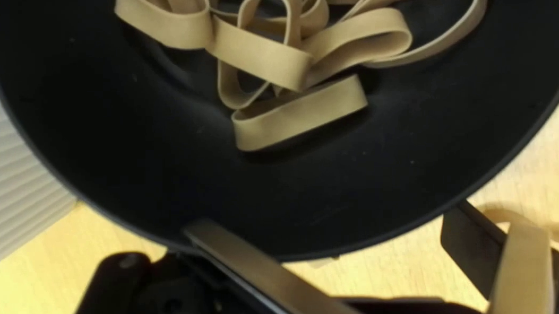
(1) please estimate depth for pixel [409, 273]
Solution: 207 mm or so.
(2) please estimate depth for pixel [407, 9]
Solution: 166 mm or so.
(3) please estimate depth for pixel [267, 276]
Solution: 92 mm or so.
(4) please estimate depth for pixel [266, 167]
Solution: 168 mm or so.
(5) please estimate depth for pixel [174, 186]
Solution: 150 mm or so.
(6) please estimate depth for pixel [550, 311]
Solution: 86 mm or so.
